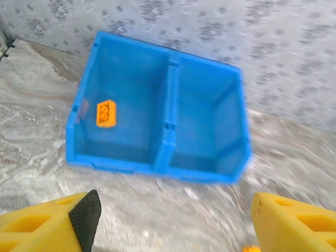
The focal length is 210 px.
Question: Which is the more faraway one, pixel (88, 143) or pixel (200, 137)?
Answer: pixel (200, 137)

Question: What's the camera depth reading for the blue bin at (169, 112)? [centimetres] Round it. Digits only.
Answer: 35

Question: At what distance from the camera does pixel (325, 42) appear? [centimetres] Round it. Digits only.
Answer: 38

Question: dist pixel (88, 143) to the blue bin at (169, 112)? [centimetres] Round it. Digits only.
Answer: 17

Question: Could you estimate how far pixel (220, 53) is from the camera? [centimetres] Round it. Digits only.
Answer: 44

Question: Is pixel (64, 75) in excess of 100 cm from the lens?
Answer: No.

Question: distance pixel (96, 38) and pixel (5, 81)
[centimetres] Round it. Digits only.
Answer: 21

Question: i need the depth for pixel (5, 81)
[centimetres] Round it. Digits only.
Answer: 41

